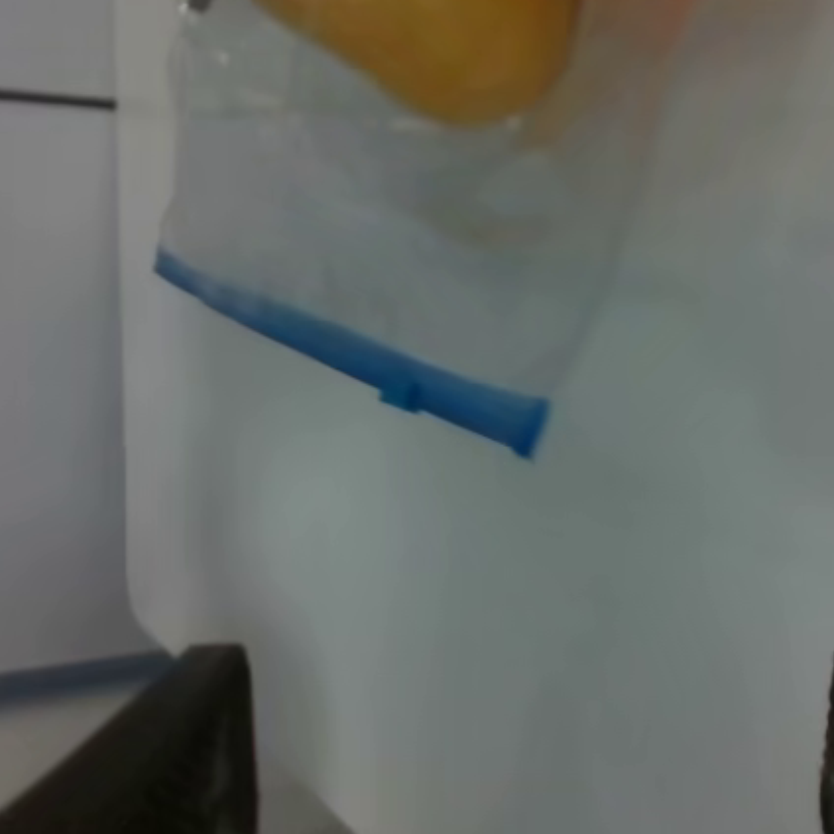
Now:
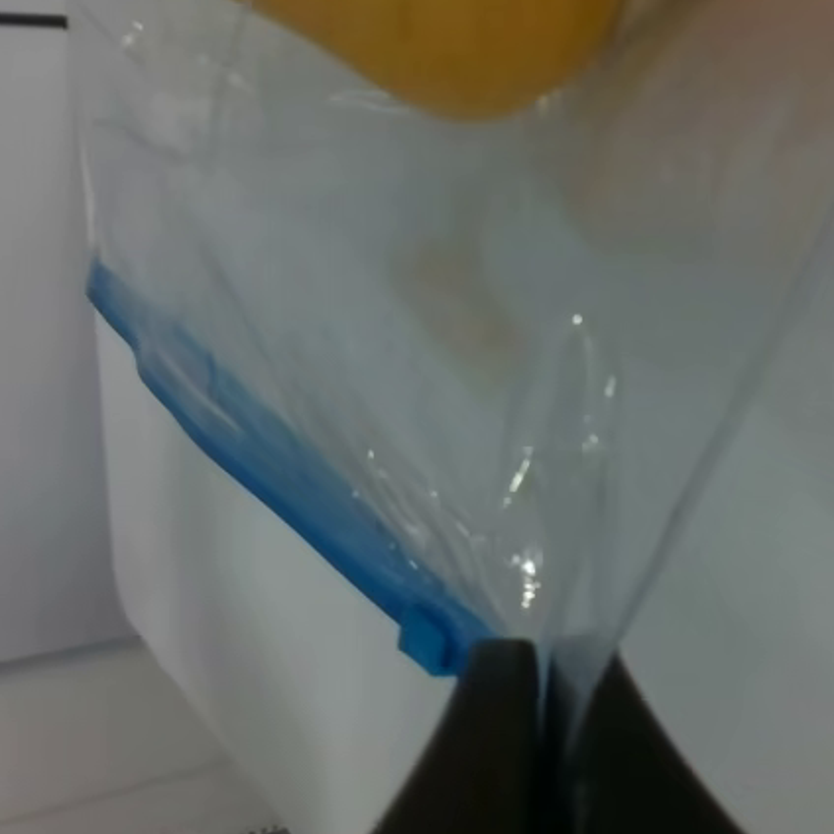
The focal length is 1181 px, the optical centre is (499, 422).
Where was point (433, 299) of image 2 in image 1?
[420, 280]
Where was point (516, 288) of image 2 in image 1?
[483, 260]
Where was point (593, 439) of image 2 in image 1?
[538, 363]
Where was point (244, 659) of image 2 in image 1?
[248, 623]
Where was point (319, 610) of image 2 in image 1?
[318, 560]
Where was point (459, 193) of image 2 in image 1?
[442, 195]
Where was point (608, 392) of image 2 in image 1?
[549, 325]
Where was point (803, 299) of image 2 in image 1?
[678, 235]
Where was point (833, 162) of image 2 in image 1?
[695, 139]
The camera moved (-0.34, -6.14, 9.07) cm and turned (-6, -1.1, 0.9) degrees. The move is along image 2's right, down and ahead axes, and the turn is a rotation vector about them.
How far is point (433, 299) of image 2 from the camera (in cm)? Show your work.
Match in image 1: (420, 280)
Lens distortion: small
With the camera's turn undone = (420, 280) rotated by (6, 1.1, -0.9) degrees = (438, 154)
Parallax in y = 154 − 299 = -145 px
Pixels from centre = 154 − 422 = -268 px
Depth = (focal length × move down − pixels from centre × move ahead) ÷ parallax = (1181 × (-6.14) − (-268) × 9.07) ÷ (-145) = (-7251.34 − (-2430.76)) ÷ (-145) = -4820.58 ÷ (-145) = 33.2 cm
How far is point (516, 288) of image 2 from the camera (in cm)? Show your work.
Match in image 1: (483, 260)
Lens distortion: small
With the camera's turn undone = (483, 260) rotated by (6, 1.1, -0.9) degrees = (502, 132)
Parallax in y = 132 − 288 = -156 px
Pixels from centre = 132 − 422 = -290 px
Depth = (focal length × move down − pixels from centre × move ahead) ÷ parallax = (1181 × (-6.14) − (-290) × 9.07) ÷ (-156) = (-7251.34 − (-2630.3)) ÷ (-156) = -4621.04 ÷ (-156) = 29.6 cm
